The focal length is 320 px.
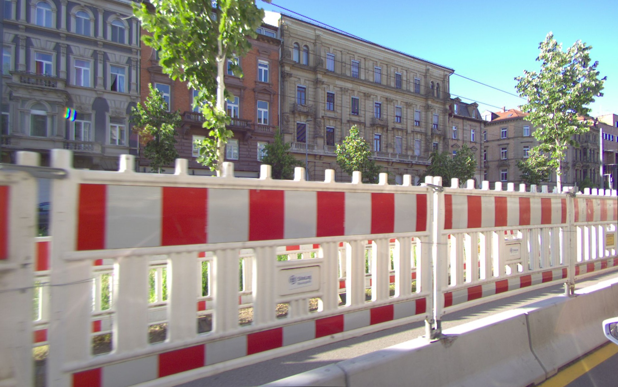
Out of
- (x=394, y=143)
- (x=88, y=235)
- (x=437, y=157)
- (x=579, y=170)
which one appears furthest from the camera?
(x=579, y=170)

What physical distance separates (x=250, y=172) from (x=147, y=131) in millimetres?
17706

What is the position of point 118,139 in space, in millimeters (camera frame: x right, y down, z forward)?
(-18085, -5073, 29748)

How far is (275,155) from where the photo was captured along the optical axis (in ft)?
84.9

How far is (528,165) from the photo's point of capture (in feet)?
90.3

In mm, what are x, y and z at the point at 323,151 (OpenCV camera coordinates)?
(1245, -4391, 32883)

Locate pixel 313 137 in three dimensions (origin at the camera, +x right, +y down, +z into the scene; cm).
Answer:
(24, -588, 3315)

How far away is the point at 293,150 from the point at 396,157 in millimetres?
13473

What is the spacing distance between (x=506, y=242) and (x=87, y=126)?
2802cm

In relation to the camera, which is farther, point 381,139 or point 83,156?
point 381,139

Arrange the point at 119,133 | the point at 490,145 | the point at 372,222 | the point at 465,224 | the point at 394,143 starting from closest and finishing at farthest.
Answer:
the point at 372,222 < the point at 465,224 < the point at 119,133 < the point at 394,143 < the point at 490,145

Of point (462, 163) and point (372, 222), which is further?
point (462, 163)

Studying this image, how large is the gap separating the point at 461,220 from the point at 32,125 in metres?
30.0

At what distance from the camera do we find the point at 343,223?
5.98ft

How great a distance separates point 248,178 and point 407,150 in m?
21.0

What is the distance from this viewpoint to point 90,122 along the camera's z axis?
23636mm

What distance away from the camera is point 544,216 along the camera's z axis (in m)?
3.26

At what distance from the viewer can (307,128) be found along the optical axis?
32941mm

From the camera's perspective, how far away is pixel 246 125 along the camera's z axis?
2838 cm

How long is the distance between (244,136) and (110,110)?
1041 centimetres

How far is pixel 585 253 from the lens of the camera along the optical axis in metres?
3.68

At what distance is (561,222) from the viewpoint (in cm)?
332
